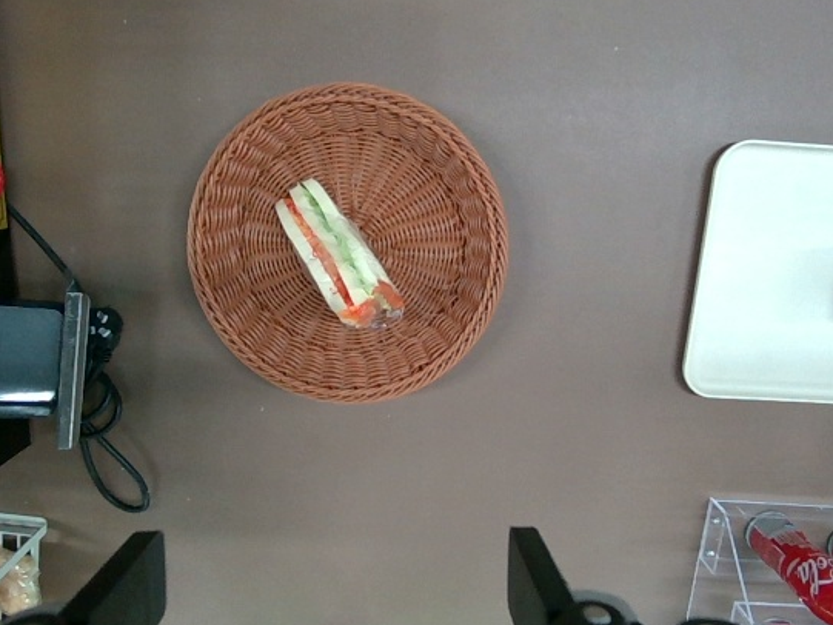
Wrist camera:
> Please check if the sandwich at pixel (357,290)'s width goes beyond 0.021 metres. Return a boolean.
true
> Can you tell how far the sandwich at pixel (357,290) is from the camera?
Its depth is about 47.9 centimetres.
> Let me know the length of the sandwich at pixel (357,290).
Around 15.4 centimetres, longest side.
